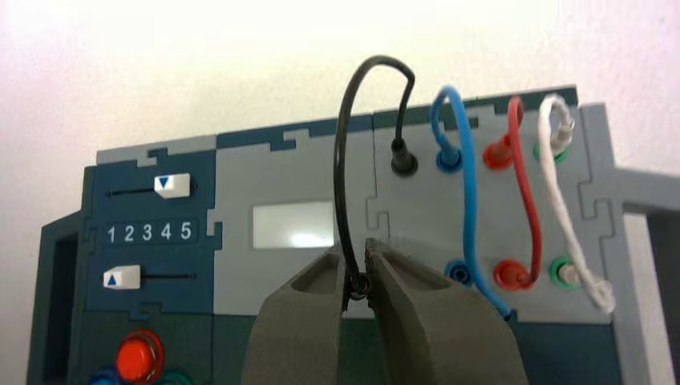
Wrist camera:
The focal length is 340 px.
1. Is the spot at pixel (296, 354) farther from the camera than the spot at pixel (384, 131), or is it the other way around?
The spot at pixel (384, 131)
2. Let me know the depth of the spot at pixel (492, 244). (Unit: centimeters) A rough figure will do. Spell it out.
Sixteen centimetres
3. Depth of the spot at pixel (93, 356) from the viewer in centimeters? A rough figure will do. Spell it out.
Twenty-one centimetres
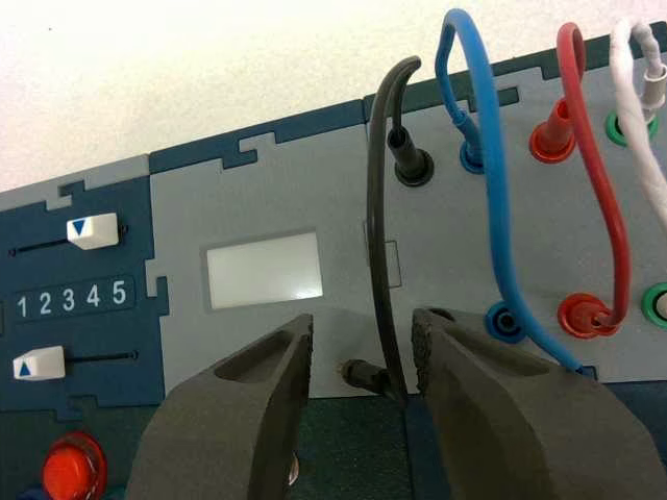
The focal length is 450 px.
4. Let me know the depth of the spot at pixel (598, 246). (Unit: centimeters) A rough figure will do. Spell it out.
Fourteen centimetres
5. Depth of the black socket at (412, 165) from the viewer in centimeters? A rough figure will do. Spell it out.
Fifteen centimetres
